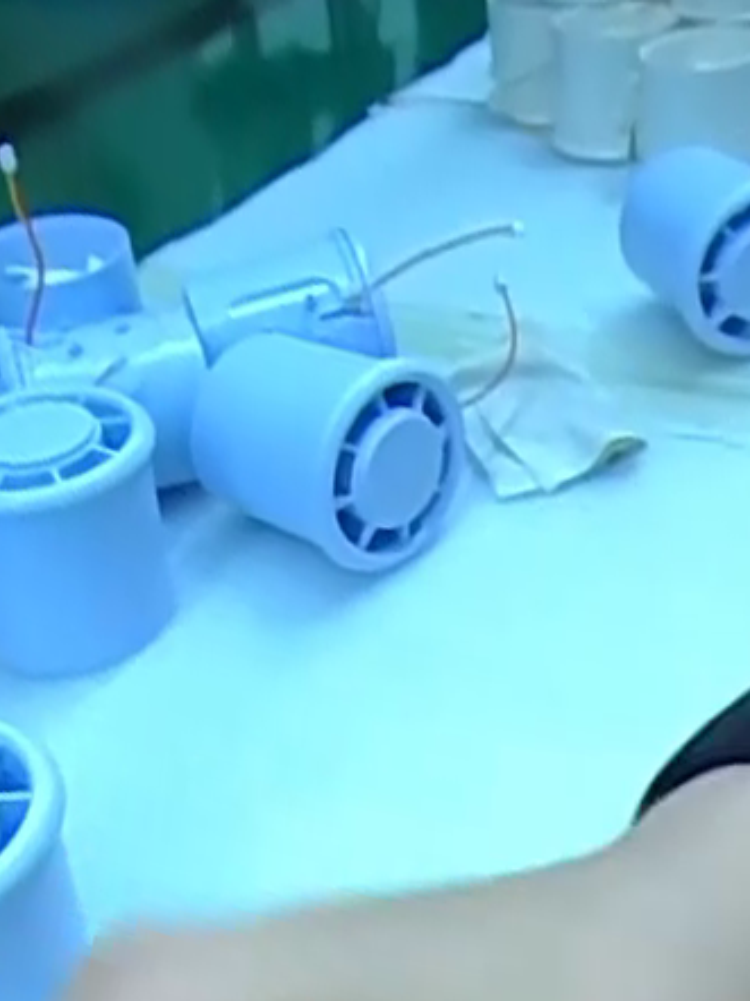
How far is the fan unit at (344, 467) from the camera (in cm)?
42.4
